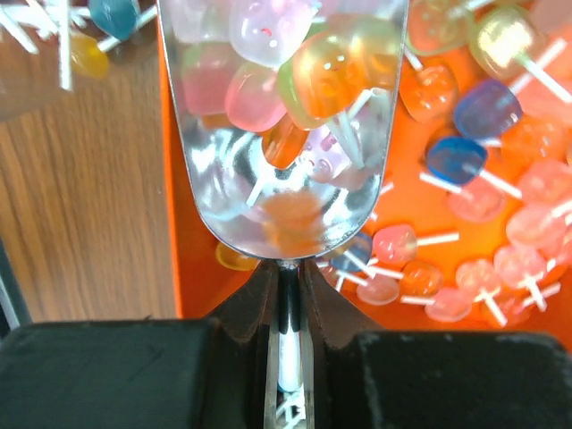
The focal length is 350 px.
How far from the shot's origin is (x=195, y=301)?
16.9cm

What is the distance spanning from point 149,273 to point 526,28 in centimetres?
23.2

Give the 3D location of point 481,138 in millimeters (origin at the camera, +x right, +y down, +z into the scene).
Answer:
(76, -33, 141)

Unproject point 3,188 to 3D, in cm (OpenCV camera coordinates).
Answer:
(-17.6, -1.9, 21.0)

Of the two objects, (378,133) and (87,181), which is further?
(87,181)

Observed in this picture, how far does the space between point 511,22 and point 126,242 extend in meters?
0.222

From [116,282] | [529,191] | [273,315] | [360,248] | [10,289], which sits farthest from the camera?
[10,289]

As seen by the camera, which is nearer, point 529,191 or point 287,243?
point 287,243

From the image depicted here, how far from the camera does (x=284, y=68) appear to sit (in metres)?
0.094

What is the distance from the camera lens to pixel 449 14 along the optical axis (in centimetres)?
12.0

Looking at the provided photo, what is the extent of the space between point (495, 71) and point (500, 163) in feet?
0.125

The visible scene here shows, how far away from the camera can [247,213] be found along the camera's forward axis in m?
0.113

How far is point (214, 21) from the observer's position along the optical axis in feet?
0.288

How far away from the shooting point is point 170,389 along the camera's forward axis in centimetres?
3.1

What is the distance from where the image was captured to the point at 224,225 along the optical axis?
11.2 cm

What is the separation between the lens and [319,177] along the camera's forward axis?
4.44 inches

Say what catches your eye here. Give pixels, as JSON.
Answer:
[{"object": "clear scoop", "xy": [284, 215]}]

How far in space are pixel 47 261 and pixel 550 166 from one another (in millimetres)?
299
